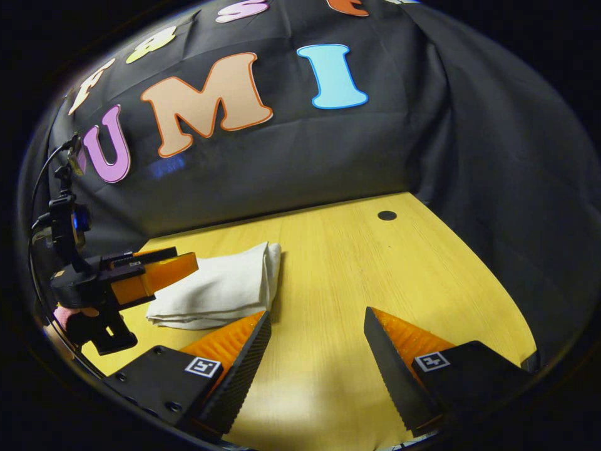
Query: Could you estimate how far the spot at (437, 103) is from the camera in m?
Result: Estimated at 0.469 m.
Query: What's the camera depth reading for the spot at (250, 180) in m?
Result: It's roughly 0.617 m from the lens.
Query: how far away is the spot at (422, 355) from the camera in this shot
Give it in m.
Result: I'd estimate 0.068 m.
Query: Okay, the spot at (433, 167) versus the spot at (289, 266): which one's closer to the camera?
Result: It looks like the spot at (289, 266) is nearer.
Query: Between the spot at (236, 158) and the spot at (208, 339), which is further from where the shot was taken?
Result: That would be the spot at (236, 158).
Query: I'm wondering how far the spot at (437, 103) is from the spot at (422, 355). Give it in m.
Result: Straight line: 0.835 m.
